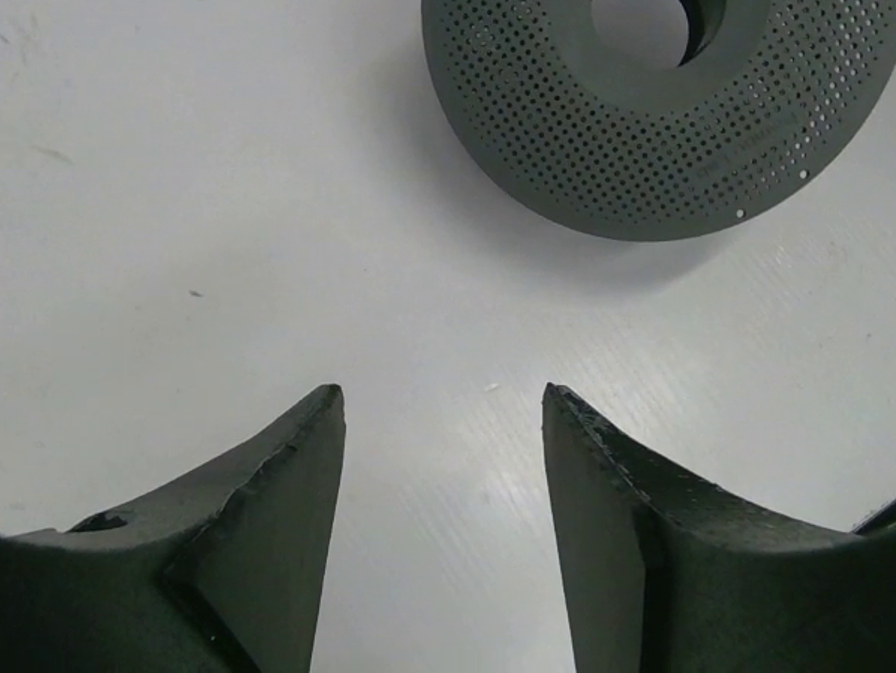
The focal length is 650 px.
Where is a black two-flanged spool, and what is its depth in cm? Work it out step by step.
Location: (646, 155)
Edges: (439, 96), (878, 96)
Size in the image = 878 - 439 = 439 px
Physical size: about 18.3 cm
Depth = focal length * physical size / size in the image = 650 * 18.3 / 439 = 27.1 cm
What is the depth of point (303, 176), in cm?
35.5
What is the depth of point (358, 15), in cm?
38.2
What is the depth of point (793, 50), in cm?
26.3
